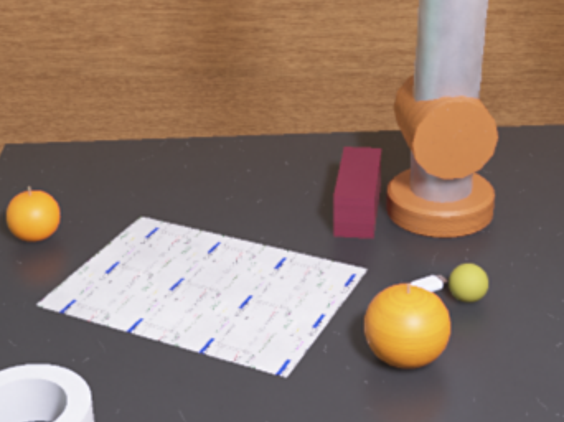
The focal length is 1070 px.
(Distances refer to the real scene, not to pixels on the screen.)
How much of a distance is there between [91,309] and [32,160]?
38.9cm

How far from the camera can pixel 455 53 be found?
1172 millimetres

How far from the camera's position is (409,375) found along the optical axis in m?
1.038

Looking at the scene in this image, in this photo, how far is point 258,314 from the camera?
1.130 metres

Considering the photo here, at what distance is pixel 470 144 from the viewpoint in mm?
1211

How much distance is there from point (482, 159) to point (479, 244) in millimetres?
100

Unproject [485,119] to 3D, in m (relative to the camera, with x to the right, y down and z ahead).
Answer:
(0.227, -0.102, 1.198)

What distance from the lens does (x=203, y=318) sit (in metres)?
1.124

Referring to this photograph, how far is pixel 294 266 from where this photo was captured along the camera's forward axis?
1211mm

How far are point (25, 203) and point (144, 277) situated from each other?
17.3cm

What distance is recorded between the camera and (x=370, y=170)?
4.260 feet

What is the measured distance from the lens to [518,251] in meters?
1.231

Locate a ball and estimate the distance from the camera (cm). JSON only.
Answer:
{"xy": [469, 282], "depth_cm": 111.8}

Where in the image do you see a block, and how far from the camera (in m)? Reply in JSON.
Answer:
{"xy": [357, 193], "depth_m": 1.248}

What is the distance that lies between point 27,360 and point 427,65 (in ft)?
1.749

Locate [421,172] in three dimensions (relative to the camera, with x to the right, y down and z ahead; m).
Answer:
(0.163, -0.045, 1.257)
